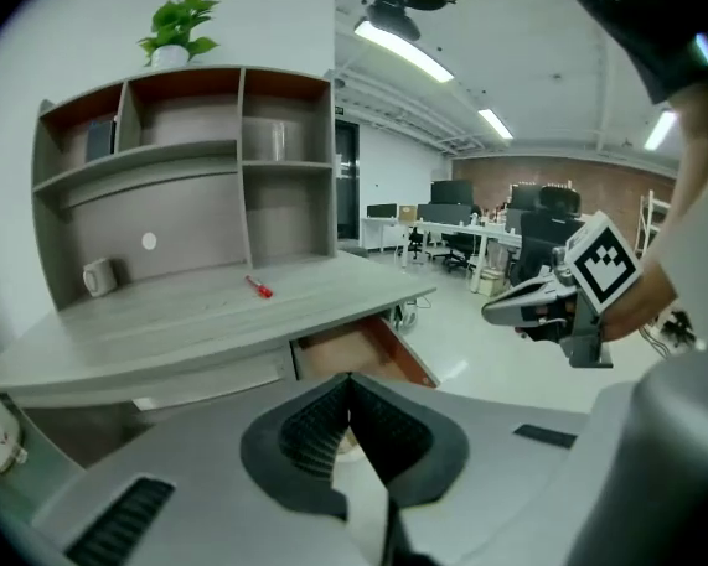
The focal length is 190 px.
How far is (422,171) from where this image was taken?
4050mm

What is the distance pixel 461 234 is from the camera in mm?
2638

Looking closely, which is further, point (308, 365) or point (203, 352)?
point (308, 365)

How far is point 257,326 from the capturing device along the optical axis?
218mm

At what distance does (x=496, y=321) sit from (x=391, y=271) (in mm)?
265

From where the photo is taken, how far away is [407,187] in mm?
3997

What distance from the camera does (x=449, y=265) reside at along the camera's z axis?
3.079 meters

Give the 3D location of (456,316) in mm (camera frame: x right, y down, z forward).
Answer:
(960, 312, 1612)

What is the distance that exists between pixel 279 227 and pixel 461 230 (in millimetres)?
2168

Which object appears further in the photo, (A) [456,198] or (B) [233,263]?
(A) [456,198]

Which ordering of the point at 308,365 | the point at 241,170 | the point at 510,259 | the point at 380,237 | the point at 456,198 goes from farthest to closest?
the point at 380,237
the point at 456,198
the point at 510,259
the point at 241,170
the point at 308,365

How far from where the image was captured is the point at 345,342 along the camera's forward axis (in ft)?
1.240

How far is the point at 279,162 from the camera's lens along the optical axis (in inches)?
15.78

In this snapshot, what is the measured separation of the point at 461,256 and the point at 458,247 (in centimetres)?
46.4

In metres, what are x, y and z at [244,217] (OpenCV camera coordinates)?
(-0.265, -0.161, 0.402)

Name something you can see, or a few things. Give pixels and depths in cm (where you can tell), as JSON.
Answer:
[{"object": "white mug", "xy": [99, 276]}, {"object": "grey open-shelf hutch", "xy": [200, 152], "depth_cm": 33.8}, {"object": "green potted plant", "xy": [179, 26]}]

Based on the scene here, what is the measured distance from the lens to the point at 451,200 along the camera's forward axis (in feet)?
7.048

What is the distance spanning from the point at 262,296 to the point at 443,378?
1.109m
